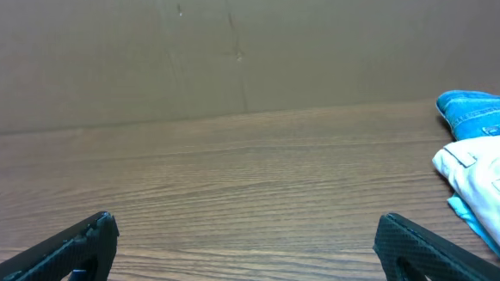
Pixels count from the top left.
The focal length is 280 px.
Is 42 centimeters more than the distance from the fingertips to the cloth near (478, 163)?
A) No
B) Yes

B

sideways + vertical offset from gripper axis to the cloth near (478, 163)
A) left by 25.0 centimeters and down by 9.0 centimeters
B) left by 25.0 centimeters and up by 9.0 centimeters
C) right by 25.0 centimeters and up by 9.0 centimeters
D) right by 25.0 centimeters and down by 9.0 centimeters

D

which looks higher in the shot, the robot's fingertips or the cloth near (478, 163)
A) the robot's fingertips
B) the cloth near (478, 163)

B

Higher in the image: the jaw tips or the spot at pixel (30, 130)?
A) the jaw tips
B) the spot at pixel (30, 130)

B

